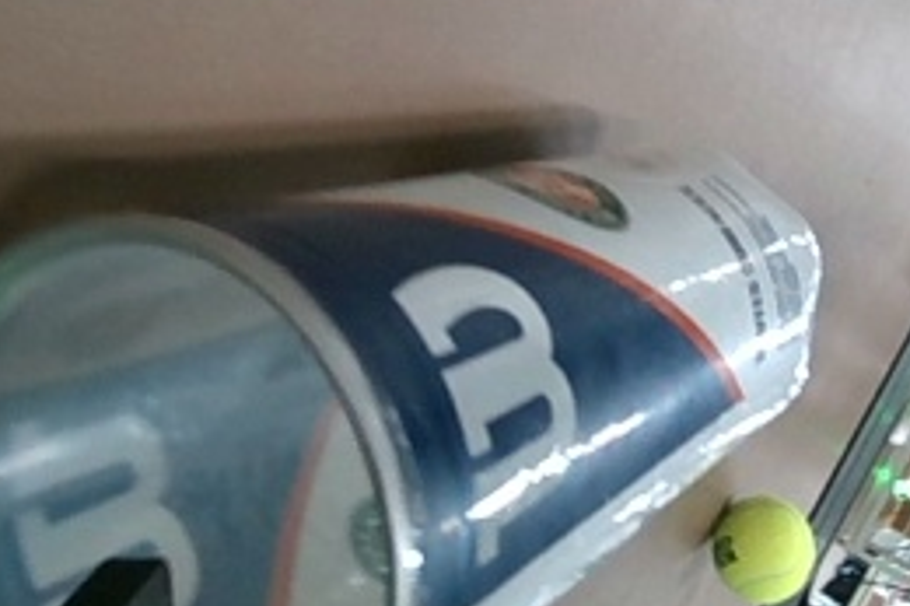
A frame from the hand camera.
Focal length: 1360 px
Question: With pixel x increasing to the right, is the tennis ball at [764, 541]'s x-coordinate minus the image centre's x positive or negative?
Answer: Positive

Question: Suppose a robot must pull the tennis ball, not push it, so it lines up with the image centre. Which side of the tennis ball should the gripper hold, left or right?
Answer: Left

